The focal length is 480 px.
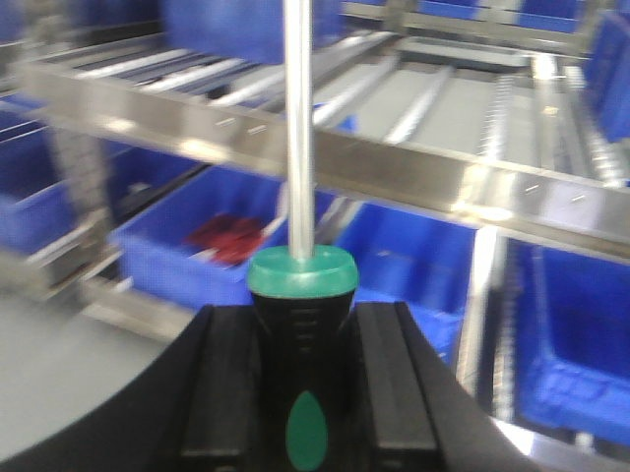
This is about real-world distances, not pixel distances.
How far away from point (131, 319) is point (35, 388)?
0.479 metres

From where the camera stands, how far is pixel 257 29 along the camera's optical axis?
3.524ft

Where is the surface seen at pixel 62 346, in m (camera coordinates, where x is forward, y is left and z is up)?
(1.535, 0.756, -0.414)

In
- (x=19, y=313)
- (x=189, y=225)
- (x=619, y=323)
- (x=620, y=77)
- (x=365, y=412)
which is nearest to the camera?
(x=365, y=412)

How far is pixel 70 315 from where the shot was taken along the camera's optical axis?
64.68 inches

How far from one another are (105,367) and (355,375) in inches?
61.61

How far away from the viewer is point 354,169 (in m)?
0.709

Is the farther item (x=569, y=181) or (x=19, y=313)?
(x=19, y=313)

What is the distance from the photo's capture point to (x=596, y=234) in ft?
2.056

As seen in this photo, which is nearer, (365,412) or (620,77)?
(365,412)

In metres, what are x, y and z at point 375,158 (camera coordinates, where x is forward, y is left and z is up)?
(0.692, -0.102, 0.080)

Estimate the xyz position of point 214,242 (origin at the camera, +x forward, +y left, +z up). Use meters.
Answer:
(1.413, 0.261, -0.081)

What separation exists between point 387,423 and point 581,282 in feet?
4.272

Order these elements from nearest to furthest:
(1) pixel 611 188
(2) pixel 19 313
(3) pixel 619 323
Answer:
(1) pixel 611 188, (3) pixel 619 323, (2) pixel 19 313

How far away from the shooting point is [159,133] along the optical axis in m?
0.812

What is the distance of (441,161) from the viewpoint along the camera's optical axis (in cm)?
65.9

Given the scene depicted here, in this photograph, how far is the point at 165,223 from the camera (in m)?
1.299

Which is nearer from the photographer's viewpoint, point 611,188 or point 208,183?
point 611,188

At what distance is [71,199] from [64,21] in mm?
431

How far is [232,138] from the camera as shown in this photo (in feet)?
2.493

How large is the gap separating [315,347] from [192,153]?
731 mm

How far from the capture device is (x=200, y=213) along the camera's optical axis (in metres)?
1.452
